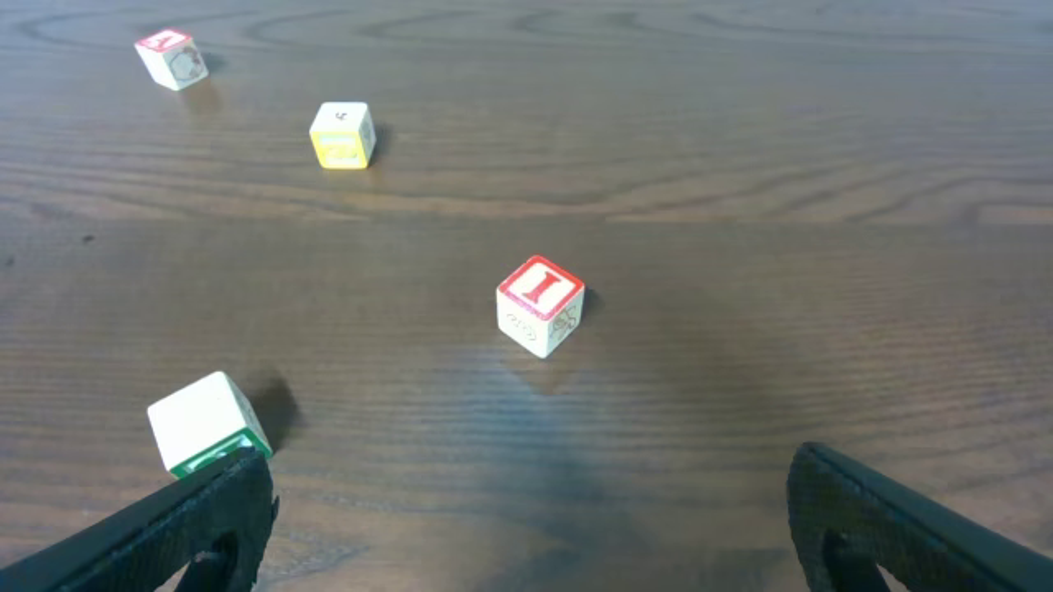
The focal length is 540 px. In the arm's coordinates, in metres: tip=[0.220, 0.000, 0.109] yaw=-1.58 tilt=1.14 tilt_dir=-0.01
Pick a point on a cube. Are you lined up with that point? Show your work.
Cube: pixel (538, 293)
Where the gripper would land if it went straight down: below the image
Offset right in the image ≈ 0.006 m
Offset up in the image ≈ 0.122 m
Image right, in the arm's axes = (cos(yaw), sin(yaw)) = (cos(-1.58), sin(-1.58)) = (-0.009, -1.000)
Image up, in the arm's axes = (-sin(yaw), cos(yaw)) = (1.000, -0.009)
Move = offset right × image right + offset up × image up = 0.006 × (-0.009, -1.000) + 0.122 × (1.000, -0.009) = (0.122, -0.007) m
New position = tip + move = (0.220, 0.000) + (0.122, -0.007) = (0.342, -0.007) m
Length of the move = √(0.122² + (-0.007)²) = 0.122 m
Lined up (within 0.02 m)? 0.122 ≥ 0.02, so no
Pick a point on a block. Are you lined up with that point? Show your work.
Block: pixel (203, 418)
Where the gripper would land if it went straight down: below the image
Offset right in the image ≈ -0.124 m
Offset up in the image ≈ 0.060 m
Image right, in the arm's axes = (cos(yaw), sin(yaw)) = (cos(-1.58), sin(-1.58)) = (-0.009, -1.000)
Image up, in the arm's axes = (-sin(yaw), cos(yaw)) = (1.000, -0.009)
Move = offset right × image right + offset up × image up = -0.124 × (-0.009, -1.000) + 0.060 × (1.000, -0.009) = (0.061, 0.123) m
New position = tip + move = (0.220, 0.000) + (0.061, 0.123) = (0.281, 0.123) m
Length of the move = √(0.061² + 0.123²) = 0.137 m
Lined up (within 0.02 m)? 0.137 ≥ 0.02, so no
